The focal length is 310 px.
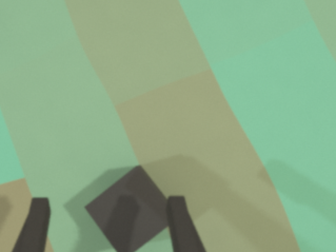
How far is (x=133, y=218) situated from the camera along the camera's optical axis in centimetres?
14.1

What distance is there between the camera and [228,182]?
169 mm

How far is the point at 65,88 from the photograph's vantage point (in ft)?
0.571

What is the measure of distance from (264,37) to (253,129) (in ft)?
0.162

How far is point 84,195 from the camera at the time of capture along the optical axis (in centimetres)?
16.7

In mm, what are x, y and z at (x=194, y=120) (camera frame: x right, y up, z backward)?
(13, 3, -173)

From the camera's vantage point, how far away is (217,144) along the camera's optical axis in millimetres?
172

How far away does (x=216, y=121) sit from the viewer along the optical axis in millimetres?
173

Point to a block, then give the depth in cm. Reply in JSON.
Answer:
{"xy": [130, 212], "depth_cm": 14.2}

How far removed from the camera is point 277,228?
0.167 meters

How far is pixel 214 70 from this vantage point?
0.176 meters

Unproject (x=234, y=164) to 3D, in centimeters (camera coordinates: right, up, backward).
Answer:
(3.3, -2.0, -17.1)
